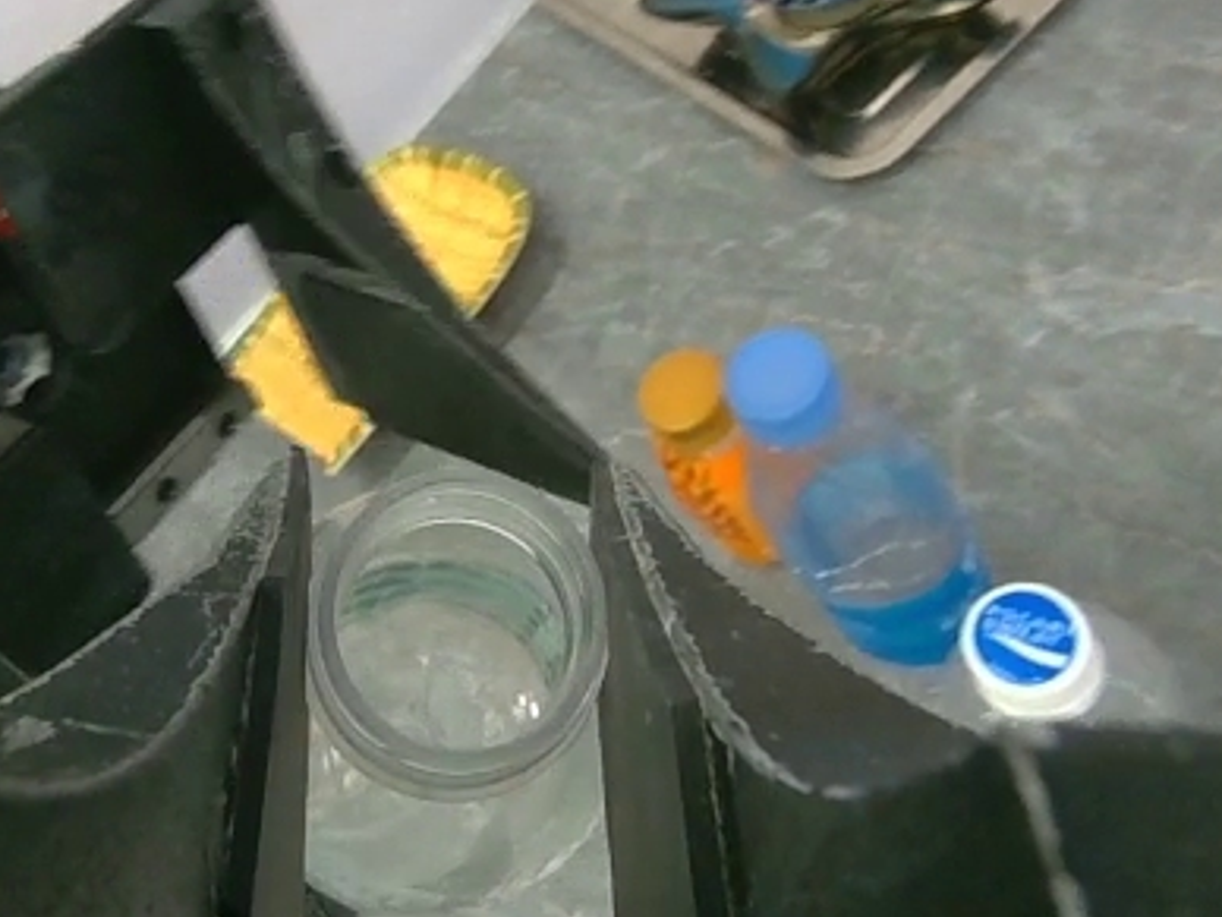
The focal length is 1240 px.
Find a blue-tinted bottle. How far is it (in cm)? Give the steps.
Location: (855, 499)
Endpoints: (782, 551), (920, 442)
Apparent span = √((920 − 782)² + (551 − 442)²) = 176 px
Real span ≈ 6.0 cm
Distance from the camera = focal length × real span / apparent span = 1240 × 6.0 / 176 = 42.3 cm
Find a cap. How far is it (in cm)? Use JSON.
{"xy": [1031, 647], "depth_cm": 30.1}
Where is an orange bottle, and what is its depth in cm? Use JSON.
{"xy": [700, 452], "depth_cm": 50.7}
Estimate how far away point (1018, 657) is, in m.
0.301
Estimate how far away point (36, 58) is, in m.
0.764
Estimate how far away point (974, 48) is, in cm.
66.5
